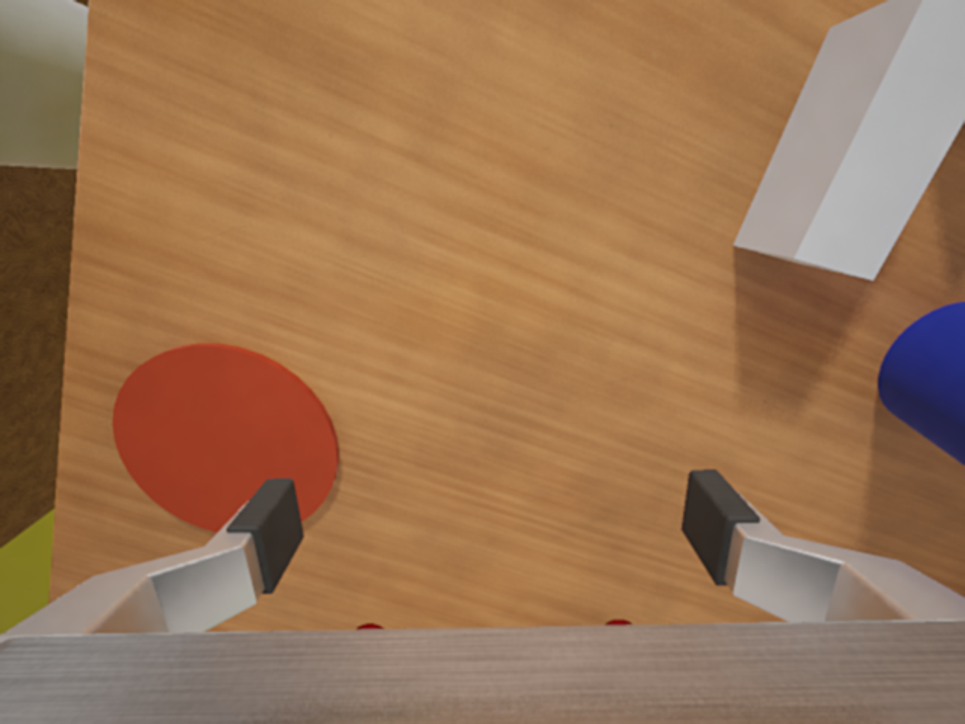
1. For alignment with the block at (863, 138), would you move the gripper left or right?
Right
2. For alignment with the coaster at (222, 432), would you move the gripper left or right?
Left
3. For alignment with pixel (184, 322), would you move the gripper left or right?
Left
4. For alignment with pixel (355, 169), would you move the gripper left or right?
Left
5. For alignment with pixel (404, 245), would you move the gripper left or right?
Left
